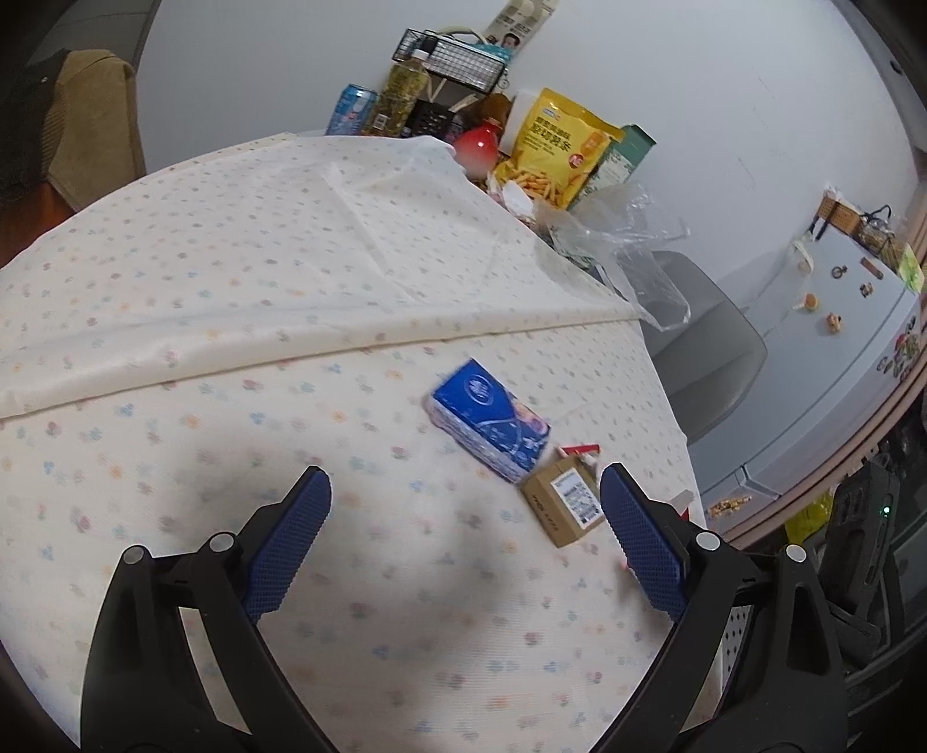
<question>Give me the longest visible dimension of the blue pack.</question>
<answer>Approx. 0.07 meters</answer>
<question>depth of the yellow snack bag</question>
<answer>Approx. 0.64 meters</answer>
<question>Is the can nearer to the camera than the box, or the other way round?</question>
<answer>The box</answer>
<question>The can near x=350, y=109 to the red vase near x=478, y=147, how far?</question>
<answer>Approx. 0.28 meters</answer>
